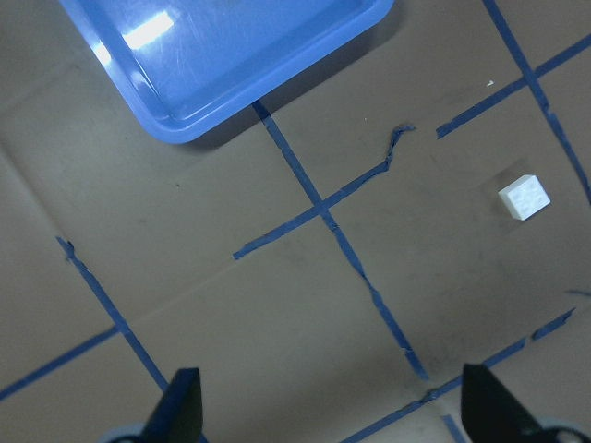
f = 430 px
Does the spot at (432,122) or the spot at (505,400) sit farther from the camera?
The spot at (432,122)
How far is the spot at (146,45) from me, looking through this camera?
40.6 centimetres
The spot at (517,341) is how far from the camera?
44.7 centimetres
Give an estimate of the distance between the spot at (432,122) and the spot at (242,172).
19.3 centimetres
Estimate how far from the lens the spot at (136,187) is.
42.3 centimetres
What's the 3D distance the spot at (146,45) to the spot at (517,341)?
47.8 centimetres
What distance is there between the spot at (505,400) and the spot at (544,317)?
38.3 centimetres
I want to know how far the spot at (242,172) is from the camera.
42.2 centimetres
